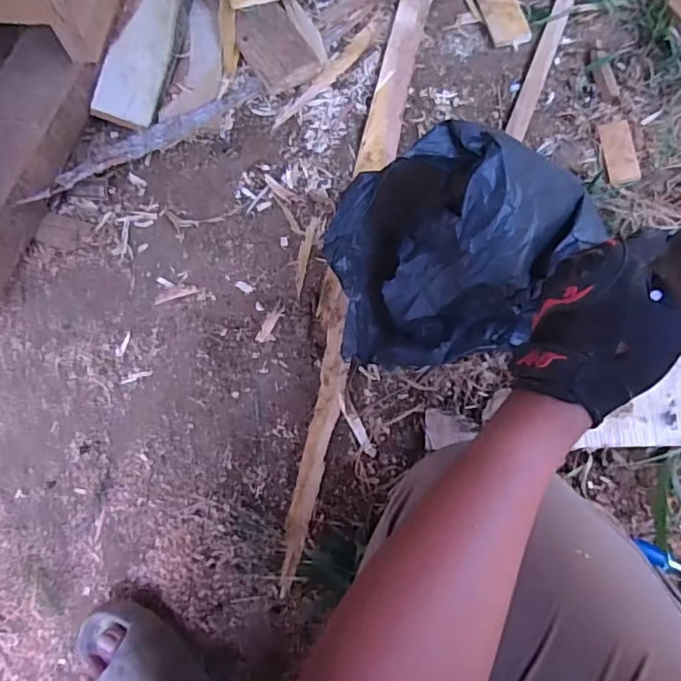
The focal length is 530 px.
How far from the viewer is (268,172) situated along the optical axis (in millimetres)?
723

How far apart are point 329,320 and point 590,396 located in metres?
0.367

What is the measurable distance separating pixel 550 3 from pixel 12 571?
1.102m

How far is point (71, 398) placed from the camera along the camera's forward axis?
69.2cm

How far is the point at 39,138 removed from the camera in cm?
66.7

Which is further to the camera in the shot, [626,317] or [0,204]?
[0,204]

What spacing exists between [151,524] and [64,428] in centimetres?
16.7

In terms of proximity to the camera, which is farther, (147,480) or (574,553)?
(147,480)

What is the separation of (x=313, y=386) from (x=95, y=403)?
287 mm

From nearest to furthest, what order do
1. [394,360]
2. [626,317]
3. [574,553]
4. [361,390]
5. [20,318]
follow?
[626,317] → [574,553] → [394,360] → [361,390] → [20,318]

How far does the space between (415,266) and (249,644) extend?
48.0cm

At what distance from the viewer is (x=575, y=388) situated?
30.3cm

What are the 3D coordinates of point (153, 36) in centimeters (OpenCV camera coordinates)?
(-27.7, -45.0, 77.0)

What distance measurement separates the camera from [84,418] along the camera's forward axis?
68.6 centimetres

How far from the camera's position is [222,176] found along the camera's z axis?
2.408ft

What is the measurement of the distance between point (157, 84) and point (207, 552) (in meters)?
0.655

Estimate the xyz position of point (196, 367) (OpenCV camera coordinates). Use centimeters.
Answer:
(-18.1, 3.4, 67.2)

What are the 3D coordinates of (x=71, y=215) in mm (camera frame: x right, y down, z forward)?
(-366, -171, 720)

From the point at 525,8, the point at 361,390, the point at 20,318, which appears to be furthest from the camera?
the point at 525,8

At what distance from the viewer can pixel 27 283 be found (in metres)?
0.705

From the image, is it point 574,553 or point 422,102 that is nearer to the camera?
point 574,553

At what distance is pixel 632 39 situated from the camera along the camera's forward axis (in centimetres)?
70.7

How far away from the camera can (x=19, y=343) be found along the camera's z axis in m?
0.697
